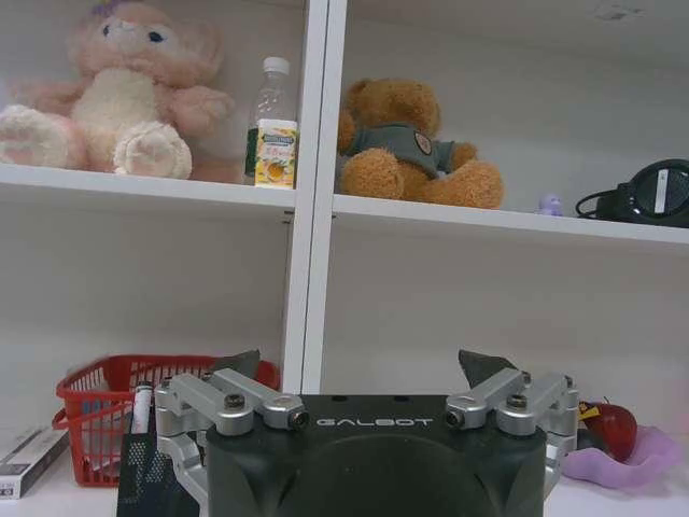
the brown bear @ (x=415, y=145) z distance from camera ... 0.57 meters.
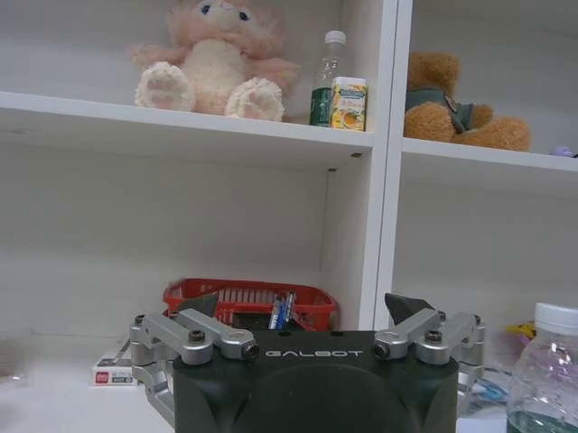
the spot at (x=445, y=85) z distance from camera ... 0.59 meters.
